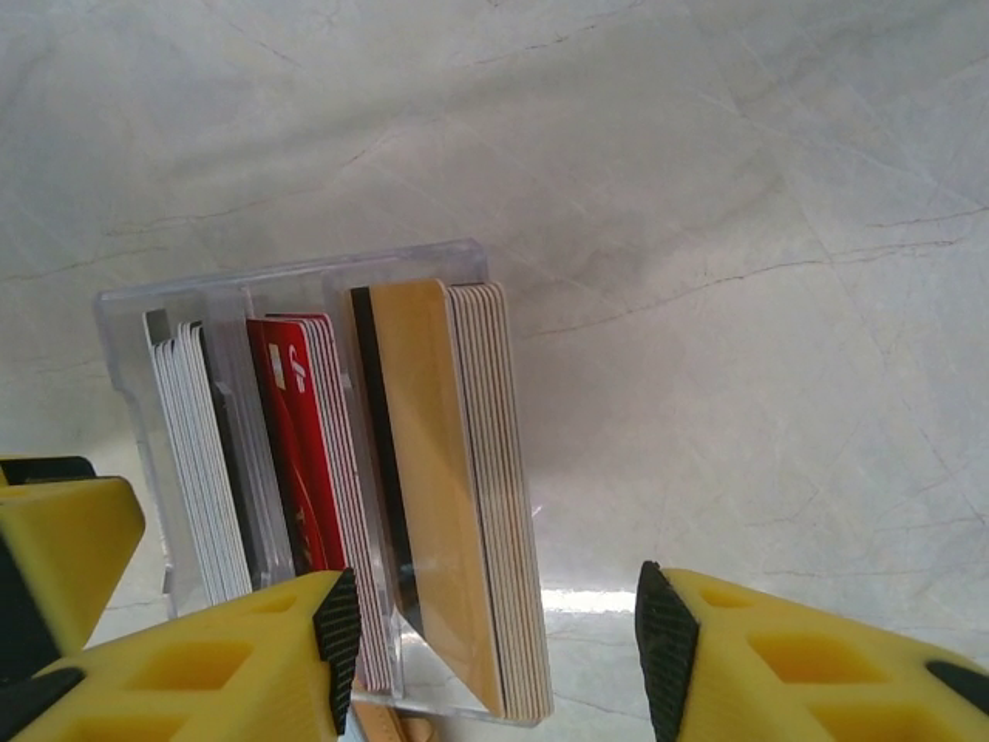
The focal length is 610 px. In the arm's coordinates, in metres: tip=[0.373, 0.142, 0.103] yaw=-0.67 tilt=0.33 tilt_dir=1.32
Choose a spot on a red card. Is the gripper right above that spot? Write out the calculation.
Red card: pixel (280, 347)
Where the gripper would land: (510, 548)
Offset right in the picture ≈ -0.054 m
Offset up in the picture ≈ 0.034 m
Picture right, in the arm's axes = (cos(yaw), sin(yaw)) = (cos(-0.67), sin(-0.67)) = (0.784, -0.621)
Picture up, in the arm's axes = (-sin(yaw), cos(yaw)) = (0.621, 0.784)
Move = offset right × picture right + offset up × picture up = -0.054 × (0.784, -0.621) + 0.034 × (0.621, 0.784) = (-0.021, 0.060) m
Target = tip + move = (0.373, 0.142) + (-0.021, 0.060) = (0.352, 0.202) m
Distance to move = √((-0.021)² + 0.060²) = 0.064 m
Lined up (within 0.02 m)? 0.064 ≥ 0.02, so no
